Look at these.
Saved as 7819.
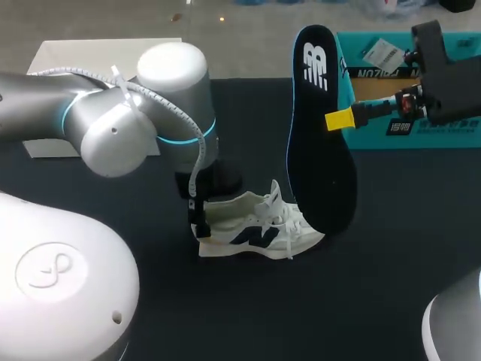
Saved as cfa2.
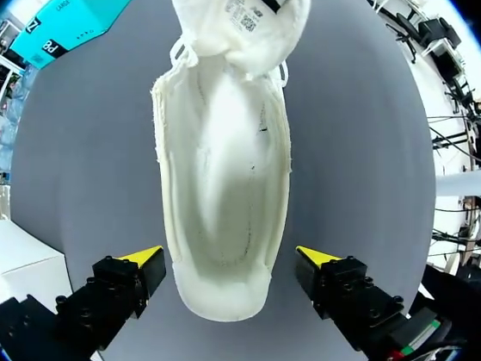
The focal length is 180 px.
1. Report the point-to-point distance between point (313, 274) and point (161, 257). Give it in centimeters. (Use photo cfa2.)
Somewhere around 8.7cm.
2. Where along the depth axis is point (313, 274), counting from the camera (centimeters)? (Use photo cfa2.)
It's roughly 7.8cm from the lens.
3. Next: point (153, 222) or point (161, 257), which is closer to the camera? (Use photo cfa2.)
Point (161, 257) is closer to the camera.
